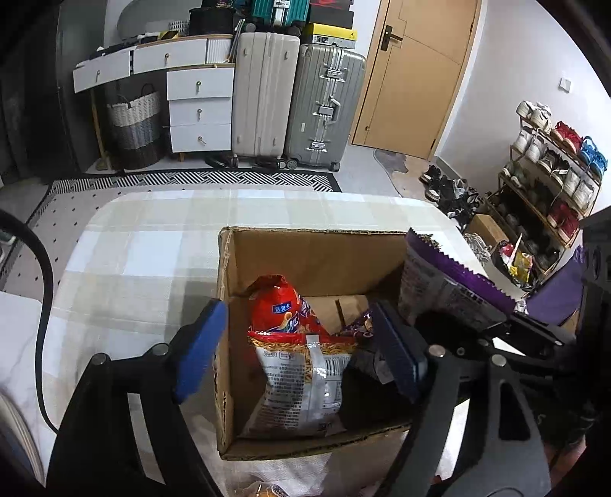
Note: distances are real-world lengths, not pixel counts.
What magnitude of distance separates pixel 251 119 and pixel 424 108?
1929mm

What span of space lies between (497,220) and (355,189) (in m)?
1.299

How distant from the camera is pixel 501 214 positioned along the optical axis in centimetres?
144.8

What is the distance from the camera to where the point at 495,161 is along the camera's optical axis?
1.666 m

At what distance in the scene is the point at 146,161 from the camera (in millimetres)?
1374

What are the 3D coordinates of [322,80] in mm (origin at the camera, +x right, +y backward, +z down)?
(134, -1200, -997)

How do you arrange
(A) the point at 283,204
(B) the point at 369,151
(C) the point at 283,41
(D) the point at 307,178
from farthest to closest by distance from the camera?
(B) the point at 369,151 → (D) the point at 307,178 → (C) the point at 283,41 → (A) the point at 283,204

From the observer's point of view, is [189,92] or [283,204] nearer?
[283,204]

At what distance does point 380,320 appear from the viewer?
0.302ft

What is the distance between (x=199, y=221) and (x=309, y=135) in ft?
4.441

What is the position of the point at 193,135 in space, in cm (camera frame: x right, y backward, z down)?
(-70.7, -131.3, -69.3)

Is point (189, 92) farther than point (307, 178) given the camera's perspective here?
No

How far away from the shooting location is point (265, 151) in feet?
4.998

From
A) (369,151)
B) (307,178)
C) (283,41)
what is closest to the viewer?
(283,41)

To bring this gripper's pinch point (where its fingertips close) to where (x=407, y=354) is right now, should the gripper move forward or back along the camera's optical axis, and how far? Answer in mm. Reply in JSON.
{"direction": "back", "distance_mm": 65}

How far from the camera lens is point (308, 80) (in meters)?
1.196

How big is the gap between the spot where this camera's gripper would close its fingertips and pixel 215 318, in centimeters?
5.2

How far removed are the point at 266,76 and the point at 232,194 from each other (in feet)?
3.833

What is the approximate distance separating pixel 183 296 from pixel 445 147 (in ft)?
10.400

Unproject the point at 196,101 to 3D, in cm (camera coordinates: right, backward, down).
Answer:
(-64.7, -114.6, -85.9)

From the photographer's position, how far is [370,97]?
1.871 metres

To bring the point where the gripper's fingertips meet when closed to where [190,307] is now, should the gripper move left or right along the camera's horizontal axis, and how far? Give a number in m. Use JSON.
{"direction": "left", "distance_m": 0.127}

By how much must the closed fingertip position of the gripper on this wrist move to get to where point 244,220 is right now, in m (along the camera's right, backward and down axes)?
(-0.087, -0.224, -0.067)

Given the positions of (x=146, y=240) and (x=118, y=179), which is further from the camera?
(x=118, y=179)

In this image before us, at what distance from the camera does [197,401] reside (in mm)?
169

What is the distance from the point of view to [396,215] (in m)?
0.432

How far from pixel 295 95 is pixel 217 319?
1522 millimetres
